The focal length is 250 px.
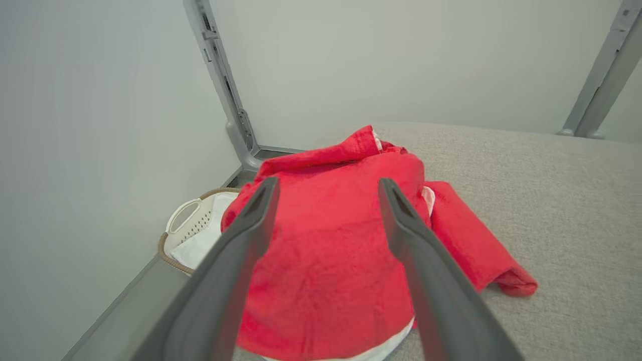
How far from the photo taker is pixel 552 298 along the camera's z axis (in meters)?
0.185

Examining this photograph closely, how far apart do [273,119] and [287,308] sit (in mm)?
806

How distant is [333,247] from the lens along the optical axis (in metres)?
0.173

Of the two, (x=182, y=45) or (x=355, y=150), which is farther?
(x=182, y=45)

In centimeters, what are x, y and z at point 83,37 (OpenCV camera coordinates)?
(-41.6, -23.7, 40.1)

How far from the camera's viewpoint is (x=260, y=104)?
885 mm

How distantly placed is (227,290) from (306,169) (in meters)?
0.234

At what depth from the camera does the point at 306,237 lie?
0.179 metres

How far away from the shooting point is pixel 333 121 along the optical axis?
2.677 feet

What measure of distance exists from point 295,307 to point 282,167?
0.560 ft

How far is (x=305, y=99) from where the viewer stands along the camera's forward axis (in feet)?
2.642

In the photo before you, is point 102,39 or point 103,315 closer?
point 102,39

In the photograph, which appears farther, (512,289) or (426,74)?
(426,74)

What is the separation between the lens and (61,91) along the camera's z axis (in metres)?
0.386

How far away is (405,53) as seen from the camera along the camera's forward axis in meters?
0.613

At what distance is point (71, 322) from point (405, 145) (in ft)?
2.320

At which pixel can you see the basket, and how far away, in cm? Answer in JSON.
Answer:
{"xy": [193, 228], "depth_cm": 64.1}

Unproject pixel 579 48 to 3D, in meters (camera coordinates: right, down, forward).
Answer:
(0.536, -0.260, 0.479)

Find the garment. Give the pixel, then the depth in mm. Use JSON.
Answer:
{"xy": [330, 251], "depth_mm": 172}
